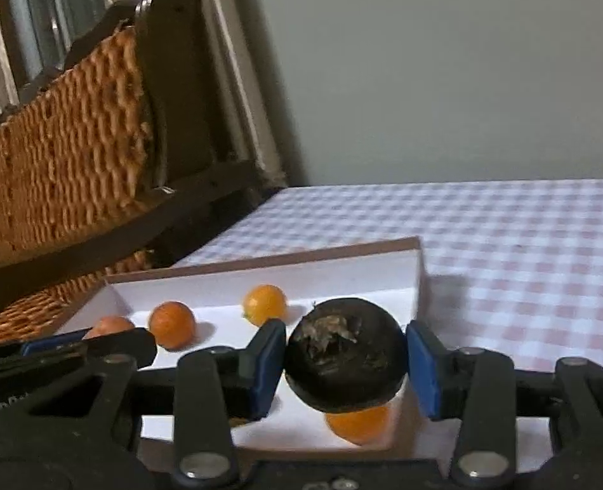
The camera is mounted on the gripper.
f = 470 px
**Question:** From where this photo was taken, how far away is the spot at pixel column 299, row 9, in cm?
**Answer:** 66.5 cm

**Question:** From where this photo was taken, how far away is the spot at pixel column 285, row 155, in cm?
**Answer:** 82.1 cm

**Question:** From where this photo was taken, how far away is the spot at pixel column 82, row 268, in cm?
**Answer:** 55.0 cm

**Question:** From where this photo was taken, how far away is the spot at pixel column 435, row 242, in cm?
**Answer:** 44.5 cm

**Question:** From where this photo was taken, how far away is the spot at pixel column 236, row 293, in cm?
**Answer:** 42.7 cm

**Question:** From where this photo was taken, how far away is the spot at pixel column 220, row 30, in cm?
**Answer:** 71.1 cm

